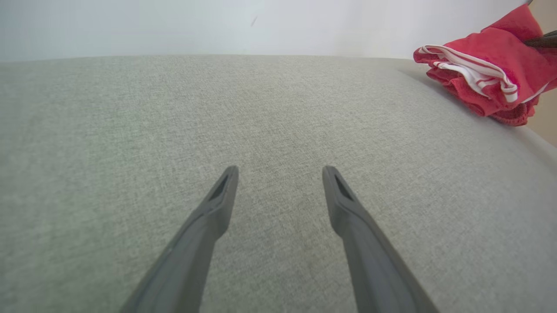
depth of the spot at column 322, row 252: 10cm
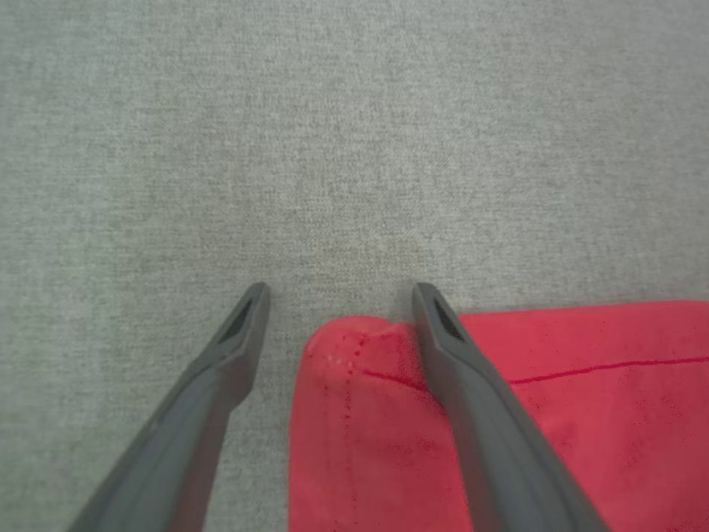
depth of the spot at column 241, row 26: 11cm
